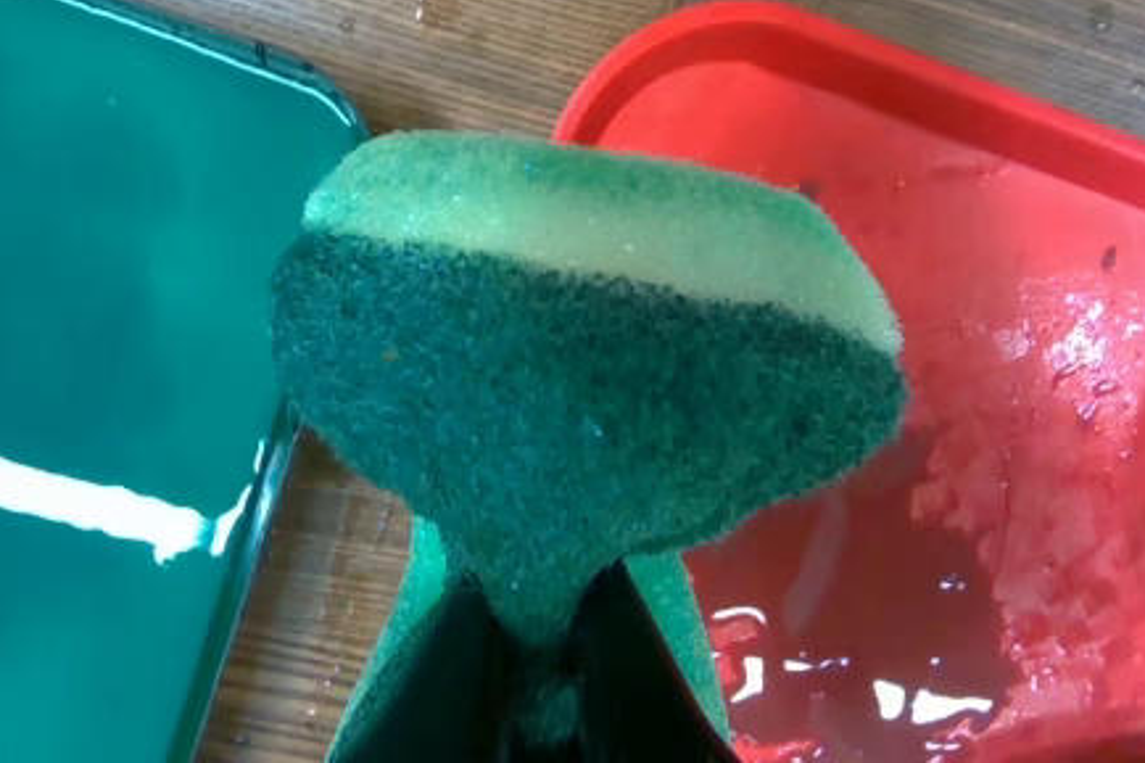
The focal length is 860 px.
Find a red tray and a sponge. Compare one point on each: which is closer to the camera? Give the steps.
Red tray: pixel (964, 608), depth ~ 27.4 cm
Sponge: pixel (584, 328), depth ~ 7.0 cm
Compare the depths: 7.0 < 27.4
Answer: sponge
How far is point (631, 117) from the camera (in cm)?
22.0
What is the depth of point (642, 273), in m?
0.07
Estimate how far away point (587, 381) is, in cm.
7.1
